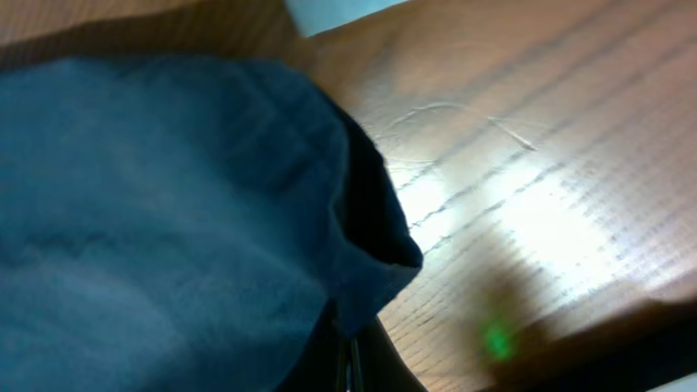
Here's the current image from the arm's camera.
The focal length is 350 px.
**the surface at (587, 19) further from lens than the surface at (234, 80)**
nope

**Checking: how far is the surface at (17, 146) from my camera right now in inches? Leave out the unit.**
6.7

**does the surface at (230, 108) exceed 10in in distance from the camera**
nope

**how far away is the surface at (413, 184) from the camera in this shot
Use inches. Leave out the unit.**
6.6

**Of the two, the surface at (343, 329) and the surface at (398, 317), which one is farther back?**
surface at (398, 317)

